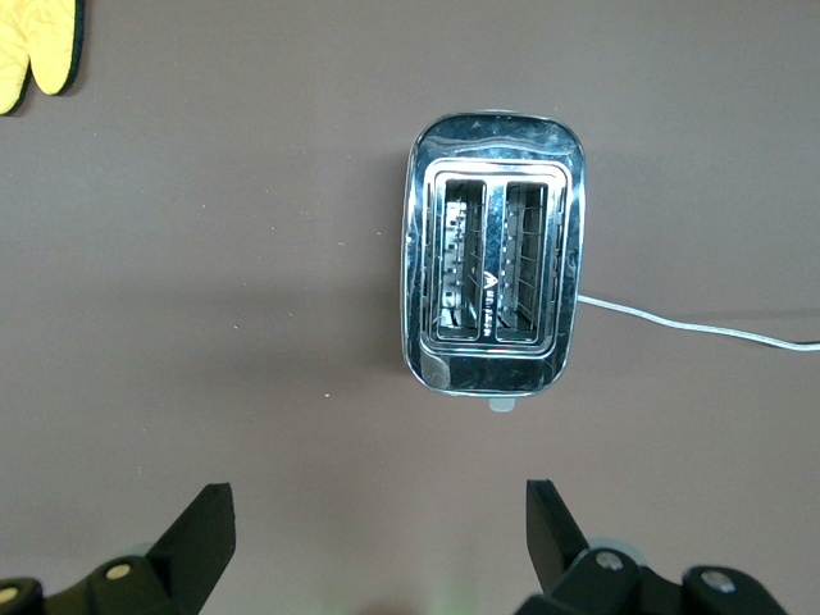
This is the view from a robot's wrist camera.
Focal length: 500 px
To line the hand up with the toaster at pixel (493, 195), how far left or right, and how far up or down (m)? No need to be exact.
Answer: right by 0.08 m, up by 0.13 m
For this image, determine the depth of the toaster. I need it in m. No need to be exact.
Answer: 0.42 m
